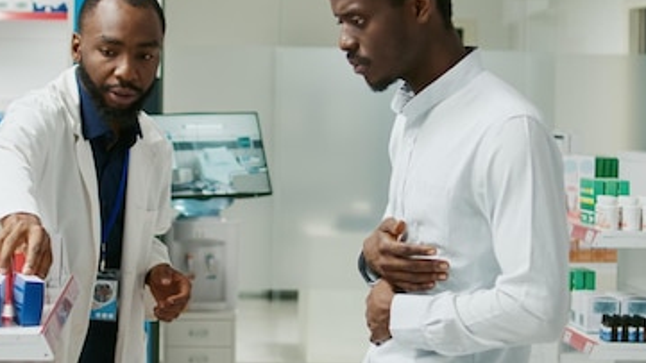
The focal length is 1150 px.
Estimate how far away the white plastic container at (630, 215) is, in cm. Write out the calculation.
Edge pixels: (630, 195), (631, 231)
Actual span ≈ 12.3 cm
Span in the image = √((631 − 630)² + (231 − 195)²) = 36 px
Distance from the camera = focal length × actual span / span in the image = 1150 × 12.3 / 36 = 392.9 cm
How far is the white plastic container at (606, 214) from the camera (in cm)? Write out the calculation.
Edge pixels: (607, 195), (607, 229)
Actual span ≈ 12.0 cm
Span in the image = 229 − 195 = 34 px
Distance from the camera = focal length × actual span / span in the image = 1150 × 12.0 / 34 = 405.9 cm
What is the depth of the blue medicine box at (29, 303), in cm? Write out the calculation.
Edge pixels: (29, 275), (29, 326)
Actual span ≈ 7.8 cm
Span in the image = 326 − 275 = 51 px
Distance from the camera = focal length × actual span / span in the image = 1150 × 7.8 / 51 = 175.9 cm
